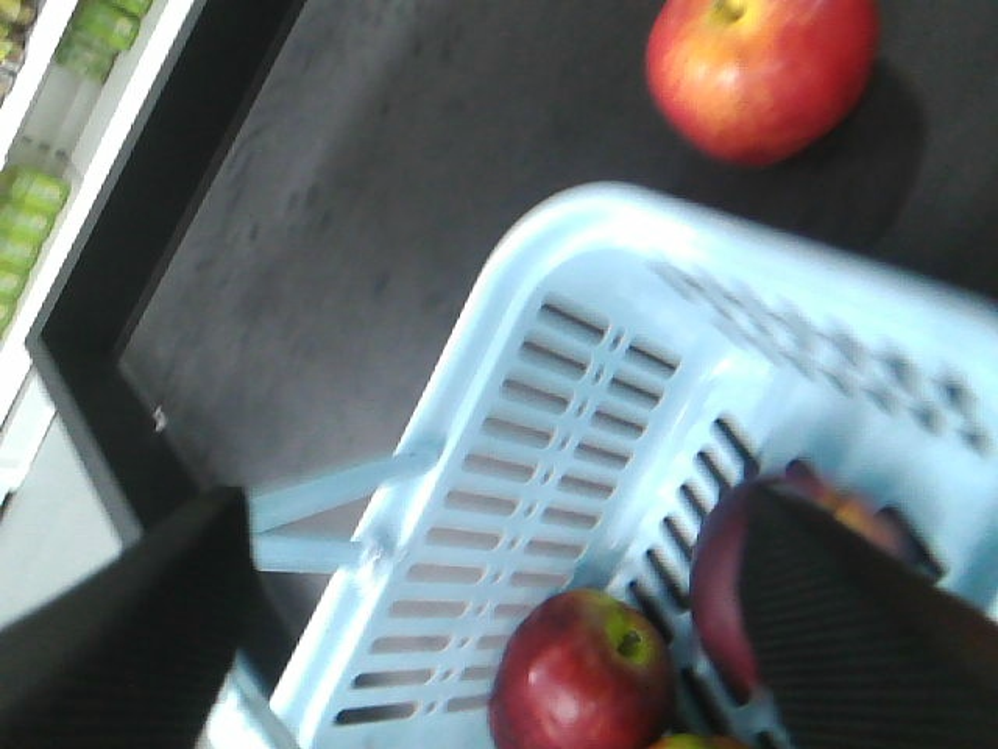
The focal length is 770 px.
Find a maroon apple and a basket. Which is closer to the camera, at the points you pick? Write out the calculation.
Maroon apple: at (583, 679), depth ≈ 30.3 cm
Basket: at (652, 347), depth ≈ 34.2 cm
Compare the depths: 30.3 < 34.2
Answer: maroon apple
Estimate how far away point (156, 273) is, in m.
0.865
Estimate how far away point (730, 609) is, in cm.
28.2
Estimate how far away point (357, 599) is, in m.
0.291
